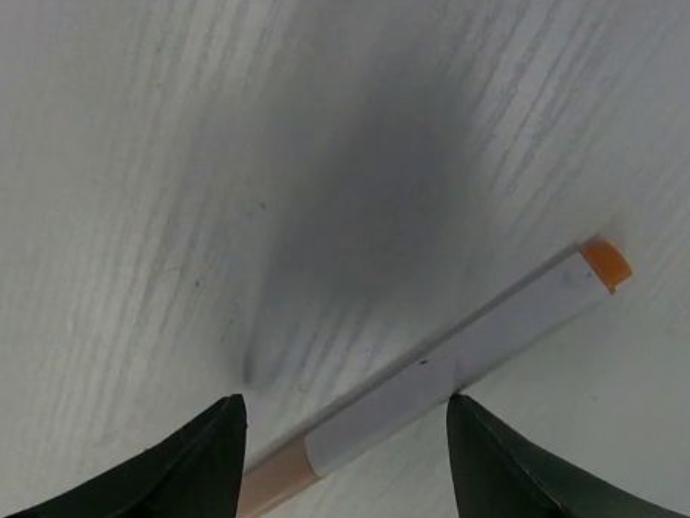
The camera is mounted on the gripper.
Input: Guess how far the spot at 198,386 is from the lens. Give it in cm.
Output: ~15.5 cm
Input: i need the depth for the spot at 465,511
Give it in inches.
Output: ~5.0 in
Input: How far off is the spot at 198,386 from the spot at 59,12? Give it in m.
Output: ~0.091 m
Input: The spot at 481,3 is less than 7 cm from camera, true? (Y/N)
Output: N
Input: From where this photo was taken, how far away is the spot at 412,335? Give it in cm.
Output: ~14.9 cm
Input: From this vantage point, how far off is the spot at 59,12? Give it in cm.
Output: ~12.2 cm
